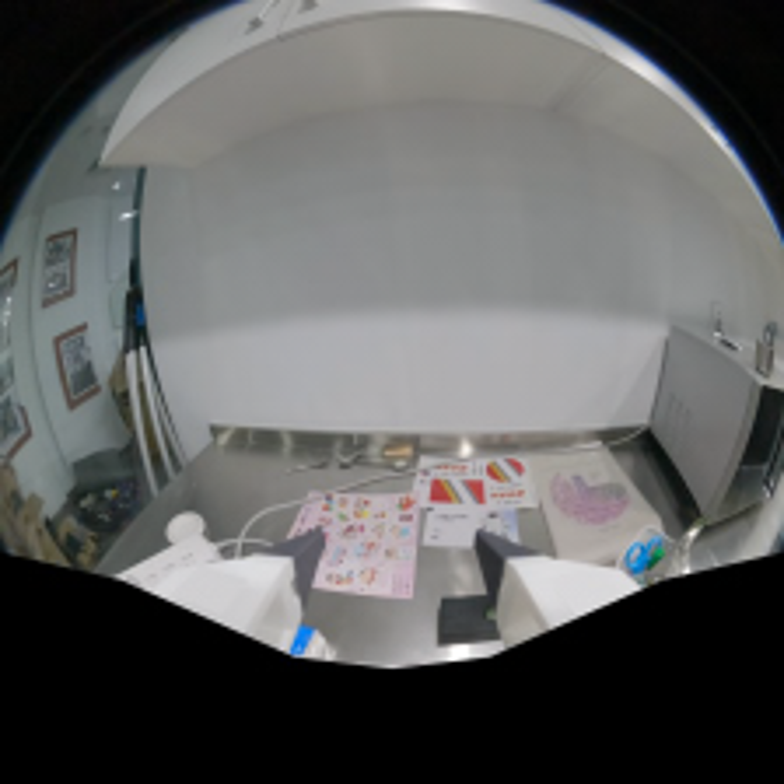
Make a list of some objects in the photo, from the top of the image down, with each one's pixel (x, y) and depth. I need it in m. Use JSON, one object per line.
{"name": "white paper sheet", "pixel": [456, 530], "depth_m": 0.440}
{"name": "pink sticker sheet", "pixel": [369, 537], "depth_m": 0.442}

